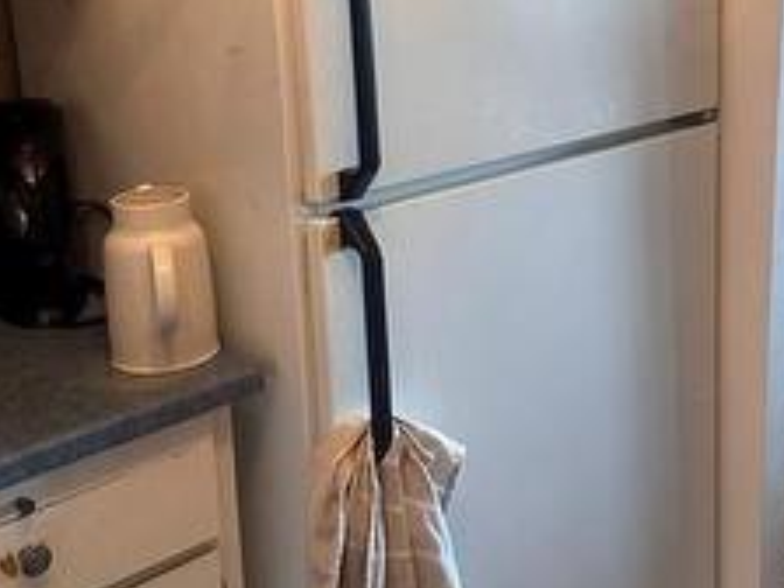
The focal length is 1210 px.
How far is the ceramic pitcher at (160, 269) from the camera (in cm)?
146.4
